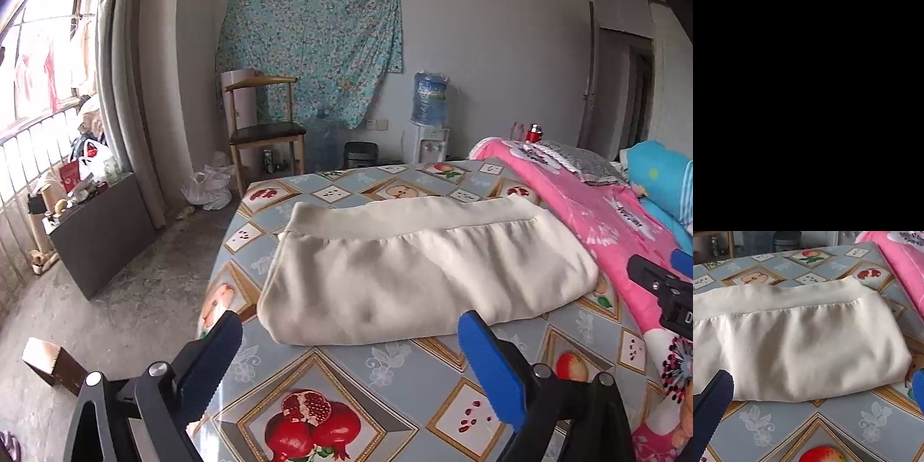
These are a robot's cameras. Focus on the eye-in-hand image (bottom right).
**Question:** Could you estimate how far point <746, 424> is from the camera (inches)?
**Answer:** Approximately 10 inches.

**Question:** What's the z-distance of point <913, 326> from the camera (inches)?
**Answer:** The camera is 15 inches from point <913, 326>.

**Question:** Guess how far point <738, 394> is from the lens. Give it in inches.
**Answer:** Roughly 11 inches.

